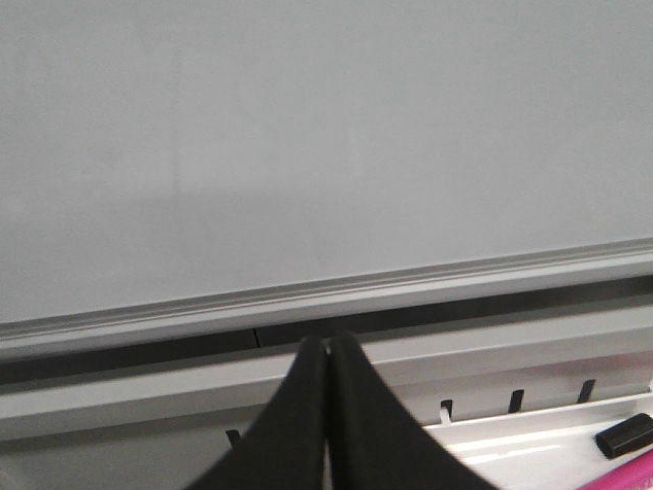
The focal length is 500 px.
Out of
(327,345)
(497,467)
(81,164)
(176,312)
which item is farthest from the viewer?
(497,467)

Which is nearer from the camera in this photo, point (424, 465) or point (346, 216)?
point (424, 465)

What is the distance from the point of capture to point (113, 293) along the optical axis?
0.21 m

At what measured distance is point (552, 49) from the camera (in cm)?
19.8

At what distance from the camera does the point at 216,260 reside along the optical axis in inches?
8.18

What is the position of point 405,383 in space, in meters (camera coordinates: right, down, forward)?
(0.040, 0.070, 0.256)

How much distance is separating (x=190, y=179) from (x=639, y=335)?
212 millimetres

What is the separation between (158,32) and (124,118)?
0.108 ft

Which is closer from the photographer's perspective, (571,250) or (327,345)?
(327,345)

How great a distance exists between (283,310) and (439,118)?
0.10 meters

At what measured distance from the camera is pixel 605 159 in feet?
0.72

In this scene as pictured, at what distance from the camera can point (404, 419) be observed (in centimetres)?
7.9

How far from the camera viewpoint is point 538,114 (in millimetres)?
206

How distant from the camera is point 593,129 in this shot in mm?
214

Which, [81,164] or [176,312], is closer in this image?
[81,164]

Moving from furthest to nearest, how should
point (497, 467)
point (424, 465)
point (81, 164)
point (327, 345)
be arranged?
point (497, 467) > point (81, 164) > point (327, 345) > point (424, 465)

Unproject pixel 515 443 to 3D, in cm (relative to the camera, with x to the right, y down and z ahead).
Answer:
(10.4, 10.9, 28.2)

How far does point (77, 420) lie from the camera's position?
0.809 feet

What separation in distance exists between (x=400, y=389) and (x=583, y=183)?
13.9 centimetres

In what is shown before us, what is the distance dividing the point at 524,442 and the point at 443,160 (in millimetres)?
176

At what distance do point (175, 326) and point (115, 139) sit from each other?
0.08 m

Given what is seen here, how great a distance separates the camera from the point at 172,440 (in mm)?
294

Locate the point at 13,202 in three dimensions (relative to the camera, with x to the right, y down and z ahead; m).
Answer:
(-0.114, -0.016, 0.187)
